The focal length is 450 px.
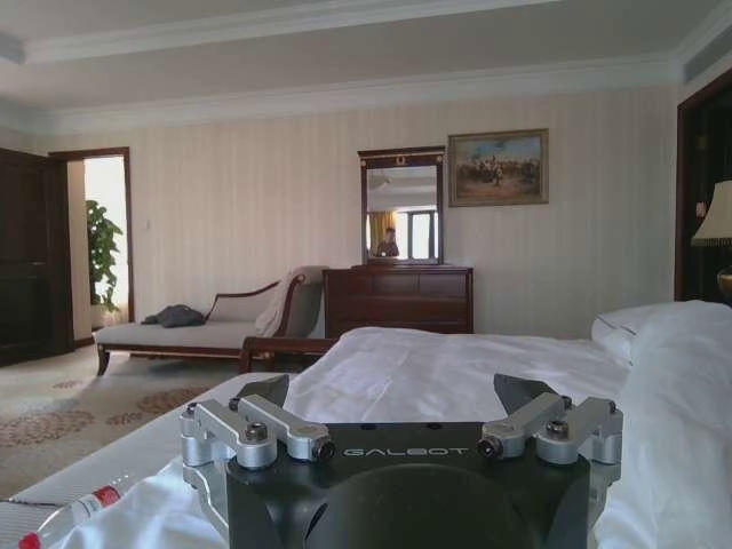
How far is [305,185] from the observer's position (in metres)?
4.042

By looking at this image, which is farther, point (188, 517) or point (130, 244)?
point (130, 244)

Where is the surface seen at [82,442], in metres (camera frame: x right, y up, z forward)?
(-1.511, -0.852, 2.360)

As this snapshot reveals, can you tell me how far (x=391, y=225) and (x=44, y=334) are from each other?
3613 millimetres

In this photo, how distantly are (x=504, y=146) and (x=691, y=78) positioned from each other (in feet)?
4.434

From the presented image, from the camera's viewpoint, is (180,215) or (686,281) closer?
(686,281)

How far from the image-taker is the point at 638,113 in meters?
3.494

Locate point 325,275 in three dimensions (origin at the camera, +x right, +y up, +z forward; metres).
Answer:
(-0.344, 0.046, 3.570)

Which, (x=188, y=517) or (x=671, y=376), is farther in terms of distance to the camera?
(x=188, y=517)

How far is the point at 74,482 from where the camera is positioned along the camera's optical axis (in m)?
1.024

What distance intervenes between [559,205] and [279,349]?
8.745 ft

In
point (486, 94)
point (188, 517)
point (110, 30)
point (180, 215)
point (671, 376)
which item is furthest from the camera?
point (180, 215)

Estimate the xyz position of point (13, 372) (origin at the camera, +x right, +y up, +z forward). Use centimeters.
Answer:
(-303.0, -77.8, 380.2)

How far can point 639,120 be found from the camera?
11.471 ft

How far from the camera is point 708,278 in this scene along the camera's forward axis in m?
3.237

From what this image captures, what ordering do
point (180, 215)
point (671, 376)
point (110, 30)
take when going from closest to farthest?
point (671, 376) < point (110, 30) < point (180, 215)

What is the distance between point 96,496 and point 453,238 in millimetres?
3320

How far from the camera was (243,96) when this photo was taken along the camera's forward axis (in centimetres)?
409.4

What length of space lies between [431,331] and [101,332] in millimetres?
2701

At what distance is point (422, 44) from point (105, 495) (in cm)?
328.7

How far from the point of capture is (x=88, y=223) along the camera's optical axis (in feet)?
16.042

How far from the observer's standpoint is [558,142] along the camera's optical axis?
3621 mm

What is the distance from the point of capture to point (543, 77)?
3615mm
